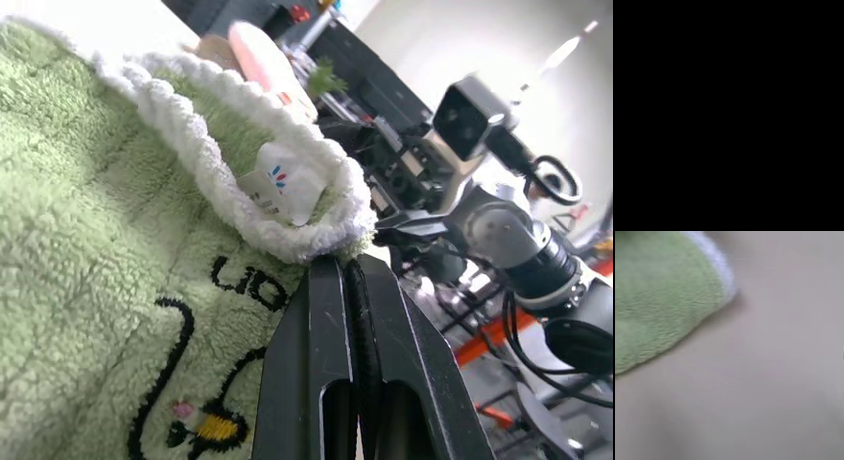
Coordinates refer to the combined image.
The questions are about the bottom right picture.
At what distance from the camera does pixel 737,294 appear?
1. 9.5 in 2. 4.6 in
1
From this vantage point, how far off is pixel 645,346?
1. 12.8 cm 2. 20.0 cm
2
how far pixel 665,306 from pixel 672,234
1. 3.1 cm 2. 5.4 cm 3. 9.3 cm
2
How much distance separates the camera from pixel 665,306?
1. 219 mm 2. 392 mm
1
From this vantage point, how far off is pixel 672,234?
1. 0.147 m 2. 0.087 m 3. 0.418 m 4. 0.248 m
4
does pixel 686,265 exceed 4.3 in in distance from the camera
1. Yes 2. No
1
